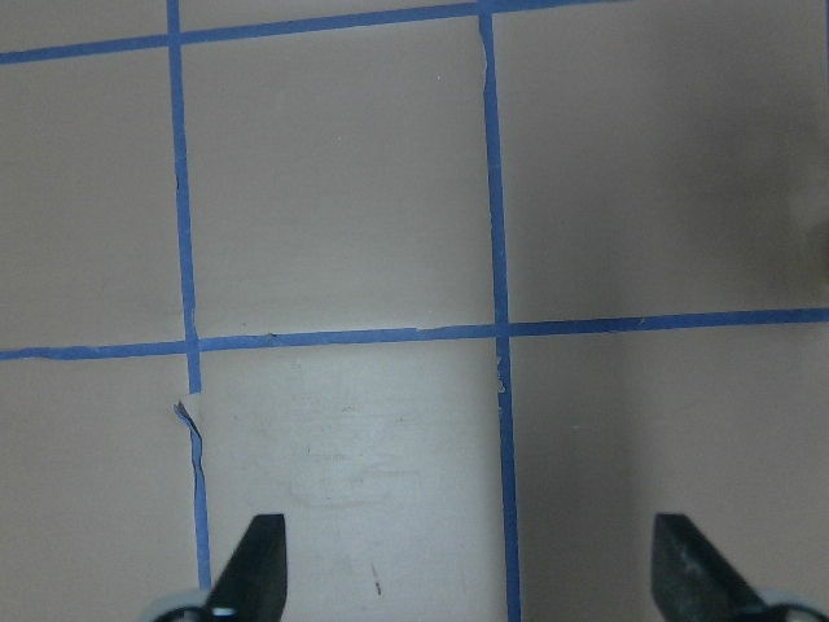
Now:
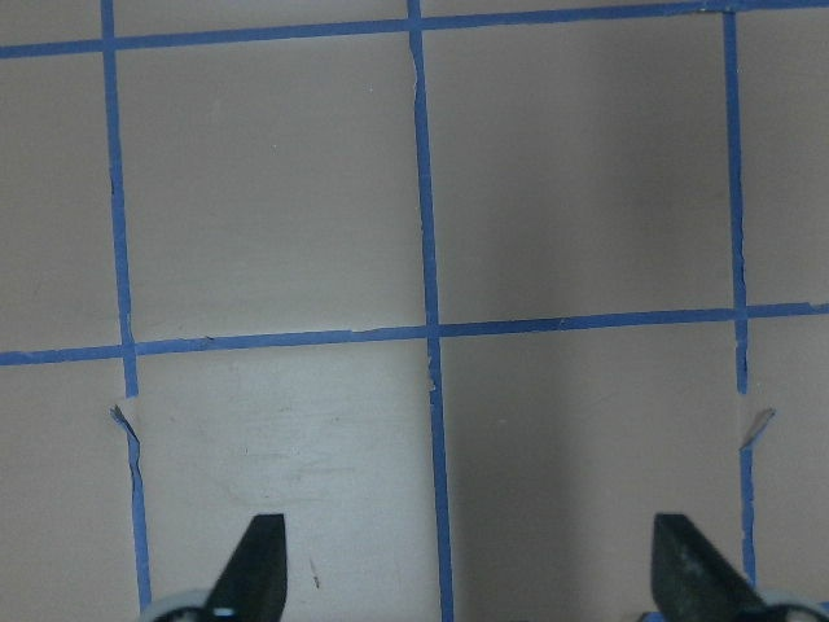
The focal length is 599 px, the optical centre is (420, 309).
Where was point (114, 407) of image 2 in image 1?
[178, 403]
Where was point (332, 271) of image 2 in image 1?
[396, 267]
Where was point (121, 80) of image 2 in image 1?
[186, 75]
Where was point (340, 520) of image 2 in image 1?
[403, 525]
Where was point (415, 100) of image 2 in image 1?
[484, 88]
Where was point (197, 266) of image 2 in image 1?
[260, 261]
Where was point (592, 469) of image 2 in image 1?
[673, 480]
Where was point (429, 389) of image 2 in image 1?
[498, 391]
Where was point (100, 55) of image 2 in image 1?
[166, 50]
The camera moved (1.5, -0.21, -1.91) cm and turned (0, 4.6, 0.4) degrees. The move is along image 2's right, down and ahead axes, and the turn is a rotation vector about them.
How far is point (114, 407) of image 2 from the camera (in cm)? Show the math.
In image 1: (178, 403)
Lens distortion: small
With the camera's turn undone = (178, 403) rotated by (0, -4.6, -0.4) degrees = (121, 408)
Shift in x = 121 − 114 = 7 px, too small to triangulate
Depth by eye ≈ 47.3 cm
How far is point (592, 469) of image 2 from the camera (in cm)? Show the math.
In image 1: (673, 480)
Lens distortion: small
With the camera's turn undone = (673, 480) rotated by (0, -4.6, -0.4) degrees = (619, 473)
Shift in x = 619 − 592 = 27 px
Pixels from centre = 619 − 420 = 199 px
Depth = (focal length × move right − pixels from centre × move ahead) / shift = (599 × 1.5 − 199 × (-1.91)) / 27 = (898.5 − (-380.09)) / 27 = 1278.59 / 27 = 47.4 cm
